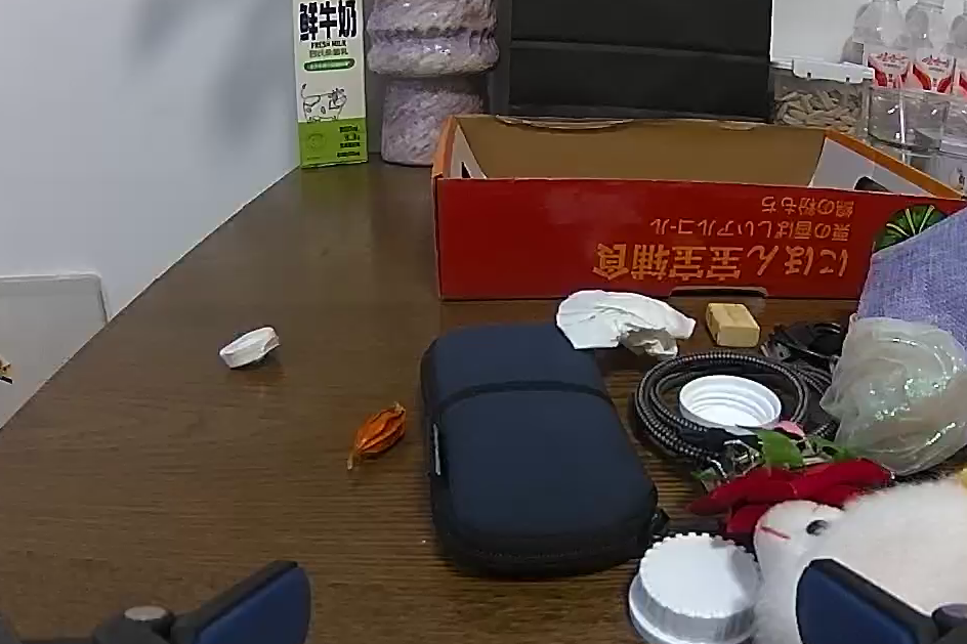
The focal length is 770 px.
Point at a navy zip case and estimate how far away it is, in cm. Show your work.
Position in the image: (532, 452)
Edges: (426, 460), (631, 440)
Size in pixels = sqrt((631 - 426)**2 + (460 - 440)**2) = 206 px
Actual size ~ 6.9 cm
Distance = focal length * actual size / size in pixels = 770 * 6.9 / 206 = 25.8 cm
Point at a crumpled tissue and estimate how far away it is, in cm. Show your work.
Position in the image: (624, 318)
Edges: (555, 315), (693, 331)
Size in pixels = sqrt((693 - 555)**2 + (331 - 315)**2) = 139 px
Actual size ~ 6.5 cm
Distance = focal length * actual size / size in pixels = 770 * 6.5 / 139 = 36.0 cm
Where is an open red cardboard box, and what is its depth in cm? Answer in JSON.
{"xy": [665, 247], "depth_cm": 42.0}
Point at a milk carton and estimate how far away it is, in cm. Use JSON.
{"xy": [332, 62], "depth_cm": 70.9}
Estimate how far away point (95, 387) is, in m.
0.34
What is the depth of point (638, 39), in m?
0.69
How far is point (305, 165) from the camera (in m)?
0.75
